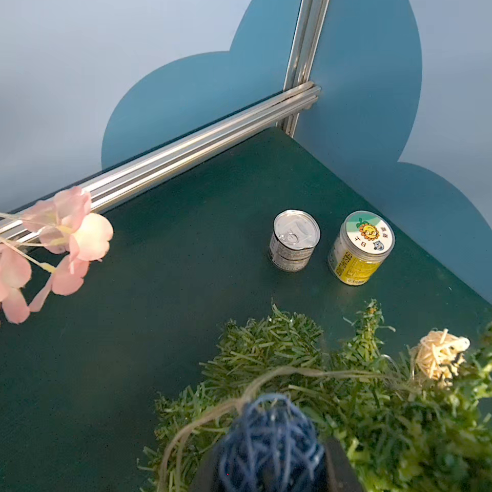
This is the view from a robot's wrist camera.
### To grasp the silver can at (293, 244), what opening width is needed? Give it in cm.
7.0 centimetres

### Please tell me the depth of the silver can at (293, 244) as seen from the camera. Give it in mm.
526 millimetres

